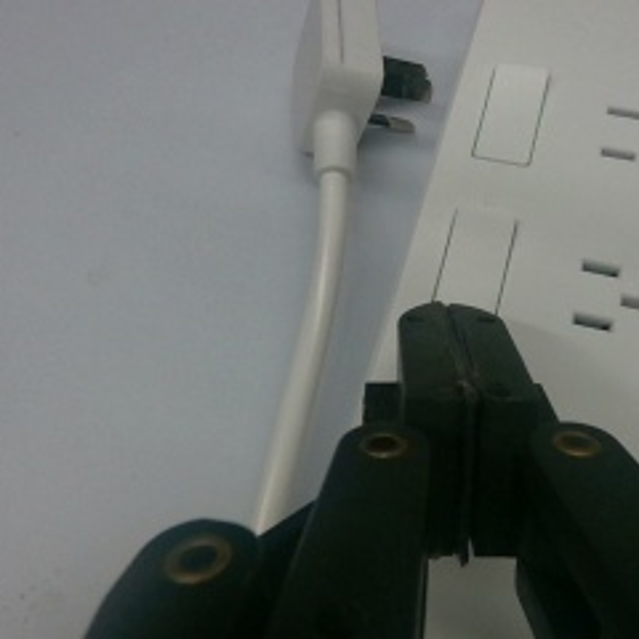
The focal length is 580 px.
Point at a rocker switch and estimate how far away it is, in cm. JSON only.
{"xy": [475, 262], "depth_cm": 12.7}
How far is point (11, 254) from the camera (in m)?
0.166
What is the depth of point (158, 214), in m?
0.169
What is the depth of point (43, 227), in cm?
17.0
